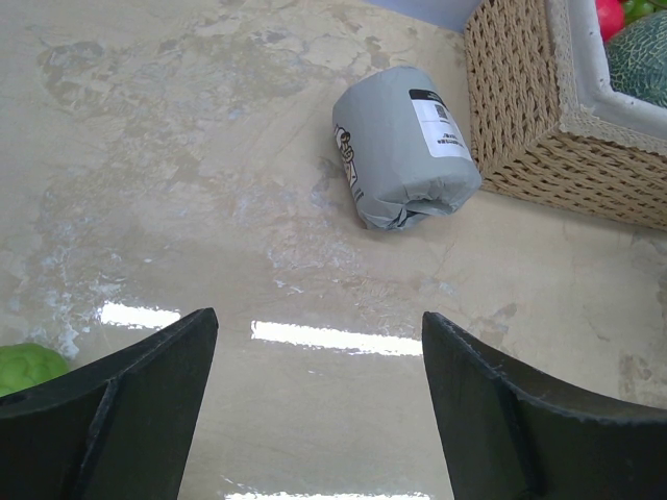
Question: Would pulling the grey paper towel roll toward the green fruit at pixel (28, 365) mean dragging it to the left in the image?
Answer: yes

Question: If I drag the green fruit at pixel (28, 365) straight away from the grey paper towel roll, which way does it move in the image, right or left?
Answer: left

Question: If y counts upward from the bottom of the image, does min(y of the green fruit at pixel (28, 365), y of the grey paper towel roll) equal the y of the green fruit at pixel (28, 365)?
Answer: yes

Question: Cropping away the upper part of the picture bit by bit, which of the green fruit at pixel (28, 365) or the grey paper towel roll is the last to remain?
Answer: the green fruit

